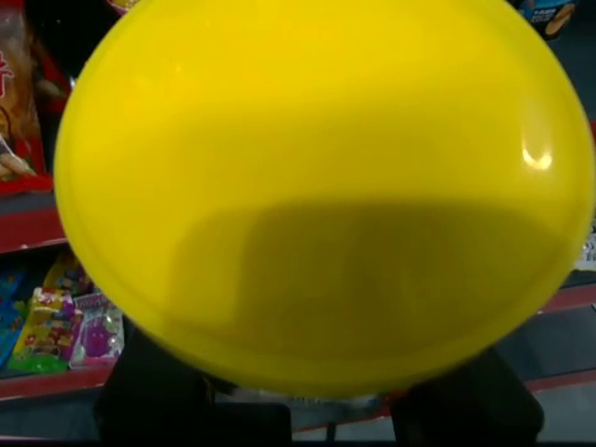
From where the camera stands, is the surface at column 3, row 301 or the surface at column 45, row 76 closer? Answer: The surface at column 45, row 76.
From where the camera stands, is the surface at column 16, row 34 or the surface at column 1, row 277 closer? Answer: The surface at column 16, row 34.
What's the range from the camera to the surface at column 16, row 278? Answer: 80.6 centimetres.
depth of the surface at column 21, row 267 Answer: 82.6 centimetres.
In this picture, how far from the camera is the surface at column 10, row 289? Answer: 78.6 centimetres.
